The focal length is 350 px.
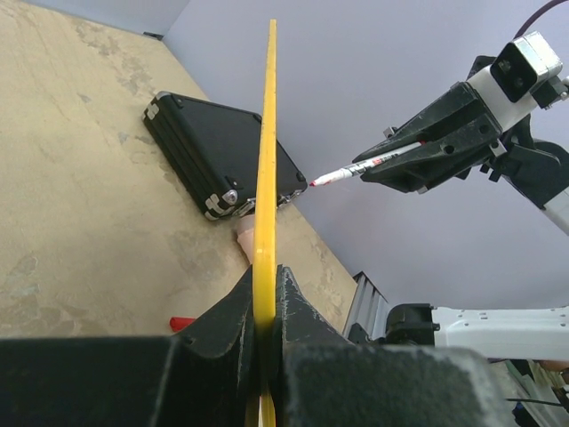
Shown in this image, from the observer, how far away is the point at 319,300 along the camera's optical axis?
2.029 feet

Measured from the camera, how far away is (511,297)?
2.359ft

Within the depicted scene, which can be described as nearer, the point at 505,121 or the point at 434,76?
the point at 505,121

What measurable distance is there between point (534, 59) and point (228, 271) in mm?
403

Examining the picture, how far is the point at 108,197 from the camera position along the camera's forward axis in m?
0.400

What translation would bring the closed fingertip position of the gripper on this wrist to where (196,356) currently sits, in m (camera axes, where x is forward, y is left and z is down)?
(-0.108, 0.003, -0.008)

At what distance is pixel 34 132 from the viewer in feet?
1.233

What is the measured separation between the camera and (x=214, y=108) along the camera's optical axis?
61.3 centimetres

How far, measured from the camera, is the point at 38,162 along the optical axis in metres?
0.359

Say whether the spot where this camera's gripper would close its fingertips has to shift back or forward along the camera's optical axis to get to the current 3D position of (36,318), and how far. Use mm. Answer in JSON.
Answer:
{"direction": "forward", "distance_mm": 125}

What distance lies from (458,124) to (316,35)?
497 millimetres

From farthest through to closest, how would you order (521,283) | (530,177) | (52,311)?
1. (521,283)
2. (530,177)
3. (52,311)

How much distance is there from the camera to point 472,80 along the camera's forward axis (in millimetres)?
319

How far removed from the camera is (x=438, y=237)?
73.6cm

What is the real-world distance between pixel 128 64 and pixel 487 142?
593 mm

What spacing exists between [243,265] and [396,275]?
0.418 metres

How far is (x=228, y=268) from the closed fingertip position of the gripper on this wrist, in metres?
0.348

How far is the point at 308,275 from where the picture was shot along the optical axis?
25.15 inches

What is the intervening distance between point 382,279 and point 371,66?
0.463m

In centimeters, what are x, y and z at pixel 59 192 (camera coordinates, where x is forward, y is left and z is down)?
(35.5, 24.0, -2.5)

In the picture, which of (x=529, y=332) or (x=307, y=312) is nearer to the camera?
(x=307, y=312)

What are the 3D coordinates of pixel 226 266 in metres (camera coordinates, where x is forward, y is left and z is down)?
(0.483, 0.089, 0.070)

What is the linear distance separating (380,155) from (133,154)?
34.2 cm

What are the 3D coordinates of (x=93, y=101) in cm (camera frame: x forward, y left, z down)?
(48.1, 27.5, -16.0)

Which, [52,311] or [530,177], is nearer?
[52,311]

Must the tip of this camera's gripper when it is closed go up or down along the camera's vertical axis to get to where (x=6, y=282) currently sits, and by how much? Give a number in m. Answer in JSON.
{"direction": "down", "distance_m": 0.028}

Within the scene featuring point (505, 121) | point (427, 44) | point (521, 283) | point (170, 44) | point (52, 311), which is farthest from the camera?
point (170, 44)
